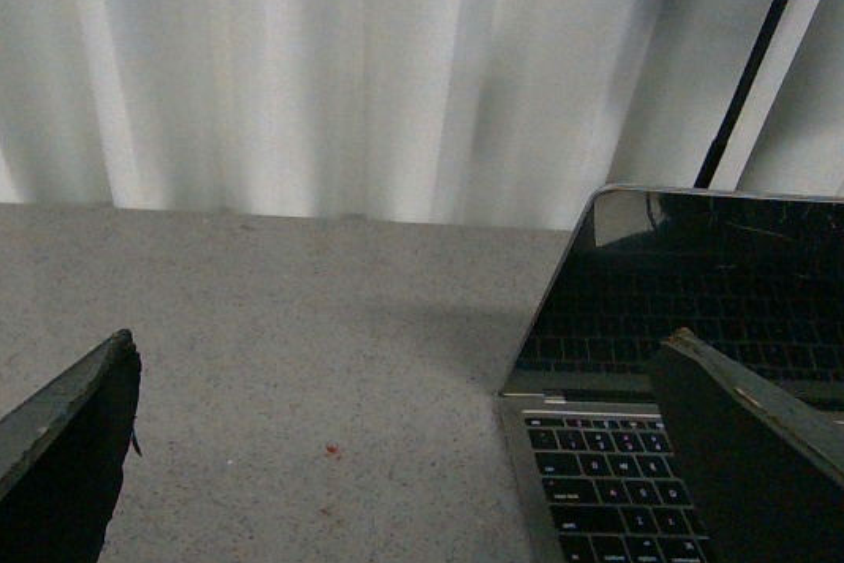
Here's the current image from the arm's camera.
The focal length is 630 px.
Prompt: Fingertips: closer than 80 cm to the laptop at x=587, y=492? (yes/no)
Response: Yes

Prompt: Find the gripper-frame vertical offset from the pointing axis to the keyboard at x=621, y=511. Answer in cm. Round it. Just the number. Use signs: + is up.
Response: -26

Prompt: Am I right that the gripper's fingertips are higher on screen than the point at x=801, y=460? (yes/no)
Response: Yes

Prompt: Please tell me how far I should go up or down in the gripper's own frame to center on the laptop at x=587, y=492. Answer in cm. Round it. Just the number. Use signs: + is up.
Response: -26

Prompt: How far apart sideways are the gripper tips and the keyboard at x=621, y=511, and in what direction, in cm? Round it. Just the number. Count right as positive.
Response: +16

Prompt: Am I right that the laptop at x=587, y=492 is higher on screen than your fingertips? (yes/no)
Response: No

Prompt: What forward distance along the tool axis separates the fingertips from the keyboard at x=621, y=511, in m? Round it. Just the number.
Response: 0.16

